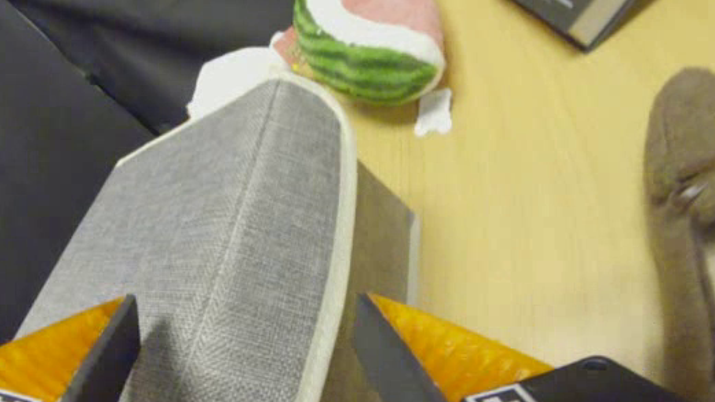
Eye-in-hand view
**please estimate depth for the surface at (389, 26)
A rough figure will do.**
Approximately 15 inches.

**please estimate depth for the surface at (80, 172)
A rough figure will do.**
Approximately 34 inches.

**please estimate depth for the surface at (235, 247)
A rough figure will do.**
Approximately 6 inches.

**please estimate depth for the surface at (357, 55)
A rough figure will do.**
Approximately 15 inches.

